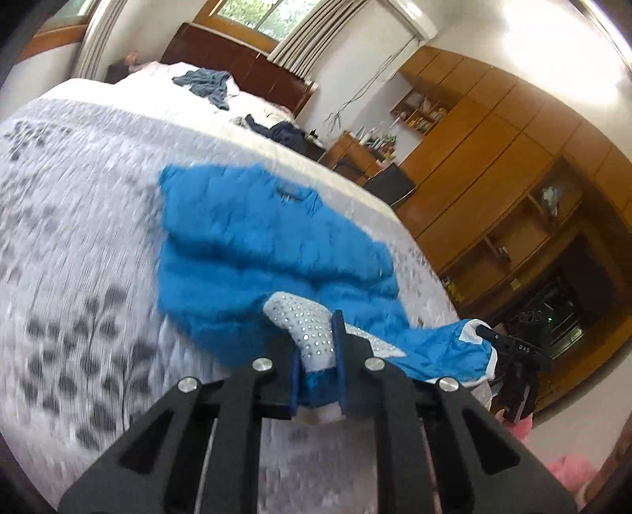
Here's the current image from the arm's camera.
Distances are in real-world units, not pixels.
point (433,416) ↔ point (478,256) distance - 2109 mm
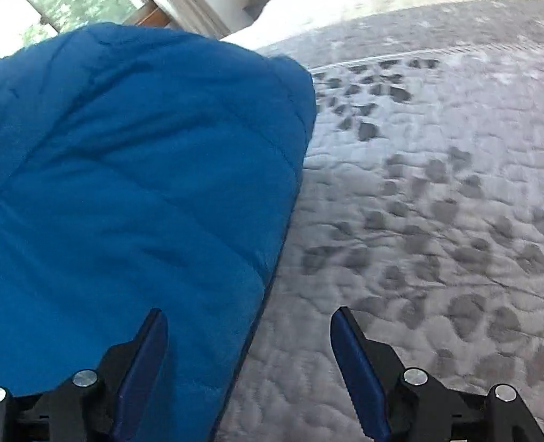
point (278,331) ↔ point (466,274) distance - 139 mm
